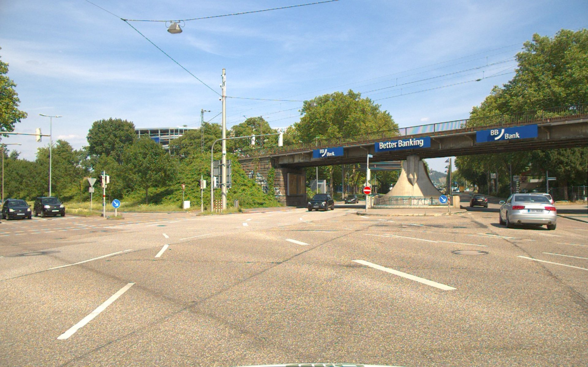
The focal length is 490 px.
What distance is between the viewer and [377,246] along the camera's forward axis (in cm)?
1153

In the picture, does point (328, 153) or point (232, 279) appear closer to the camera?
point (232, 279)

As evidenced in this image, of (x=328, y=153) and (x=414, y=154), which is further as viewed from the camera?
(x=328, y=153)

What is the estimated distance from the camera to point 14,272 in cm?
924

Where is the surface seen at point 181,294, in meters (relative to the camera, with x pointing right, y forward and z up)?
(-1.61, 6.77, -1.48)

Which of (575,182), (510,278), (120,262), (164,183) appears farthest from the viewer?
(575,182)

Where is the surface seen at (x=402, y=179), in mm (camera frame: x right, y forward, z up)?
(9901, 47106, 57)

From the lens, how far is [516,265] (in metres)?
8.81

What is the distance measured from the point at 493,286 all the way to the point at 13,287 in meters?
7.23

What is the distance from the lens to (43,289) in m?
7.43

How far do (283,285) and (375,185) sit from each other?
1248 inches

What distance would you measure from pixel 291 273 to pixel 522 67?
244ft

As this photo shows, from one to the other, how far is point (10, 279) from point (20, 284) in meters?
0.84

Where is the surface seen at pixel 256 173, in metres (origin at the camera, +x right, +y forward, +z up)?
(-5.65, 65.91, 0.91)

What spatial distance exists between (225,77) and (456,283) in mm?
42247

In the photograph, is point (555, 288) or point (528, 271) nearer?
point (555, 288)

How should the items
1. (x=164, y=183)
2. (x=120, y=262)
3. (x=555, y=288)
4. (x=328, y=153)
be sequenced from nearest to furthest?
(x=555, y=288)
(x=120, y=262)
(x=328, y=153)
(x=164, y=183)

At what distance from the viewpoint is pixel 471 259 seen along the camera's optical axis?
939 cm

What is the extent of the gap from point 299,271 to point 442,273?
7.65ft

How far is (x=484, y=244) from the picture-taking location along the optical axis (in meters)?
11.9

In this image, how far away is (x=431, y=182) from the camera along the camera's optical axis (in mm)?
50695

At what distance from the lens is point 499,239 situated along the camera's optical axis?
13.2 metres

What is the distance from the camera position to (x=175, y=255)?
10.7 m
